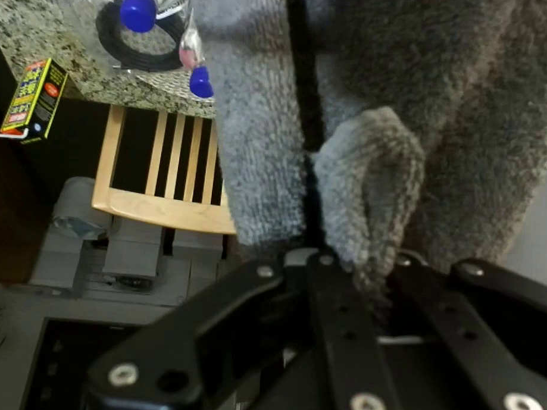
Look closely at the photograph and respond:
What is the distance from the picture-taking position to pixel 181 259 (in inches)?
130.35

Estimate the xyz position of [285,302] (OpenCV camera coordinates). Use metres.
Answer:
(0.003, 0.027, 0.121)

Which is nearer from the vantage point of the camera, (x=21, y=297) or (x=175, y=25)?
(x=175, y=25)

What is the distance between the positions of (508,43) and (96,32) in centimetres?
61.0

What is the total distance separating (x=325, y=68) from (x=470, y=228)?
7.5cm

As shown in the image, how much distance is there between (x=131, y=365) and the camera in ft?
0.28

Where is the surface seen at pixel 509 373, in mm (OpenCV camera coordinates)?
(41, 29, 77)

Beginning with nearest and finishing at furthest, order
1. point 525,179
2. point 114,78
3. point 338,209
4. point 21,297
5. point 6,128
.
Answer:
point 338,209 < point 525,179 < point 6,128 < point 114,78 < point 21,297

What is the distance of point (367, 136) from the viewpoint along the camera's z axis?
12.0 centimetres

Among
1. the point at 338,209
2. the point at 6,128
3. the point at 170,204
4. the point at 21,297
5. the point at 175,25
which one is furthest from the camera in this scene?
the point at 21,297

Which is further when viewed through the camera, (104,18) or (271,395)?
(104,18)

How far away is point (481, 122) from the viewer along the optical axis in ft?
0.48

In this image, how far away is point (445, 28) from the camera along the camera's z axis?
0.13 metres

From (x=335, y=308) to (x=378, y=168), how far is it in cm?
4.5

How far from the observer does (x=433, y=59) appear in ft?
0.43

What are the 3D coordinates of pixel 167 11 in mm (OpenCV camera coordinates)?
(-134, -245, 547)

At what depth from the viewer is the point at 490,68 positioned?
141 mm

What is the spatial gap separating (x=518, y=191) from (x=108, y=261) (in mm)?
2954

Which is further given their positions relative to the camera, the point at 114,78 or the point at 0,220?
the point at 0,220

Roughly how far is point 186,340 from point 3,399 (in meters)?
3.56

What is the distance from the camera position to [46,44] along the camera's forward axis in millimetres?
649

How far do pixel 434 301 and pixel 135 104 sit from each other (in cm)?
74.9

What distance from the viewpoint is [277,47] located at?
128 mm
